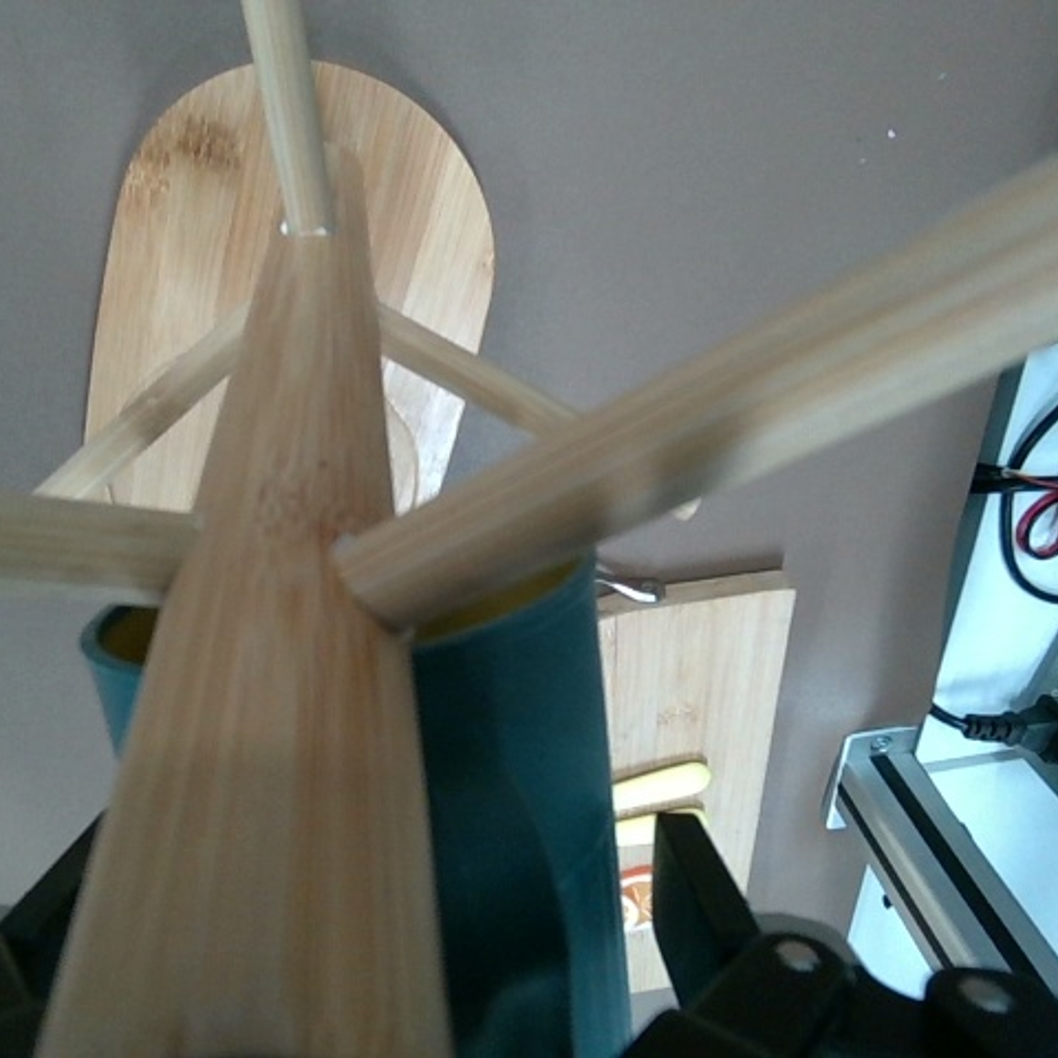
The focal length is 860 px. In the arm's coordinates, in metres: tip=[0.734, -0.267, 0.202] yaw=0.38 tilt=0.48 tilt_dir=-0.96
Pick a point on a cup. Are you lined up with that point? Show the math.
Cup: at (503, 818)
Going straight down, the gripper lands at: (362, 419)
Gap right in the picture ≈ 0.013 m
Gap up in the picture ≈ 0.051 m (measured parallel to the ground, though from here the point appears below the landing spot)
Picture right, in the arm's axes = (cos(yaw), sin(yaw)) = (cos(0.38), sin(0.38)) = (0.929, 0.371)
Picture up, in the arm's axes = (-sin(yaw), cos(yaw)) = (-0.371, 0.929)
Move = gap right · picture right + gap up · picture up = 0.013 · (0.929, 0.371) + 0.051 · (-0.371, 0.929) = (-0.007, 0.052) m
Target = tip + move = (0.734, -0.267) + (-0.007, 0.052) = (0.727, -0.215) m
Distance to move = √((-0.007)² + 0.052²) = 0.052 m
Lined up (within 0.02 m)? 0.052 ≥ 0.02, so no
